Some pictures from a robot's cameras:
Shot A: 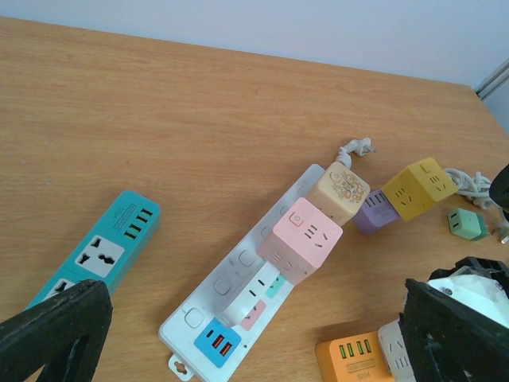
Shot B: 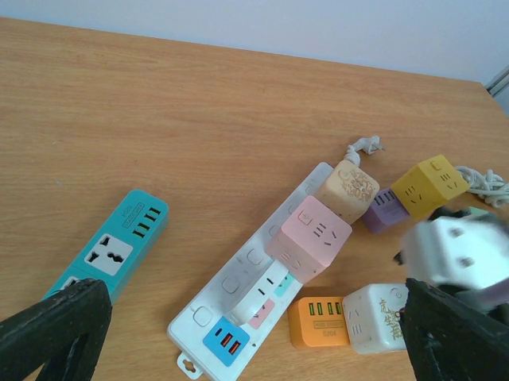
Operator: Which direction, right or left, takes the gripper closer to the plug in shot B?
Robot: right
